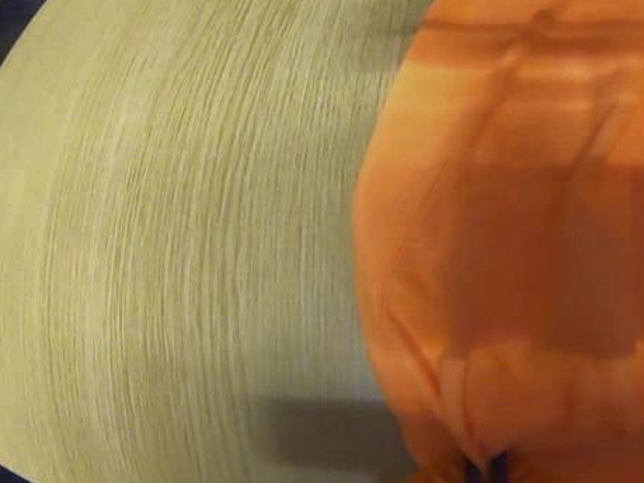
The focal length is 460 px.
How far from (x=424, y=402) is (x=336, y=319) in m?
0.044

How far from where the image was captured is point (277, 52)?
0.196 meters

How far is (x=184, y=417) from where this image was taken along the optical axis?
17.0cm

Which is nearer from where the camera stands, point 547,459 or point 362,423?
point 547,459

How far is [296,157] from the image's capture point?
0.177m

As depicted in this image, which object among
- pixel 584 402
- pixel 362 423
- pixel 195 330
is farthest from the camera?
pixel 195 330

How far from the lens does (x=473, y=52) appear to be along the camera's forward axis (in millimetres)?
161

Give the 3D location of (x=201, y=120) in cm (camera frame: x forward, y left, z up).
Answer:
(20.0, 6.0, 6.3)

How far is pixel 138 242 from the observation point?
19.6 cm

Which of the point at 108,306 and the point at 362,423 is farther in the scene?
the point at 108,306

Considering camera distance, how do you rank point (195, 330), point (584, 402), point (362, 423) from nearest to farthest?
point (584, 402) < point (362, 423) < point (195, 330)

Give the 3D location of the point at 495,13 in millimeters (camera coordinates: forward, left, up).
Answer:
(163, -65, 115)

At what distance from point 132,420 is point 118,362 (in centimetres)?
2.9

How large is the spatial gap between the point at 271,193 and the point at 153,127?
87 mm

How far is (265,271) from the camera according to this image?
16.9 centimetres

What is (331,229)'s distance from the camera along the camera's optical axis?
164 mm

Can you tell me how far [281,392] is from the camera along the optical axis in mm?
157

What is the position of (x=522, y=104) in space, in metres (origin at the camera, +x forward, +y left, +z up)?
(0.146, -0.069, 0.059)

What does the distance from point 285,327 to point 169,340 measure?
5.6 centimetres

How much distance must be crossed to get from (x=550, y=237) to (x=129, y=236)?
178mm

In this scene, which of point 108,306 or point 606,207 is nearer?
point 606,207

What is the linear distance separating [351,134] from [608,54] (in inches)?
4.33

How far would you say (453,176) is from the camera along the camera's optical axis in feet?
0.485
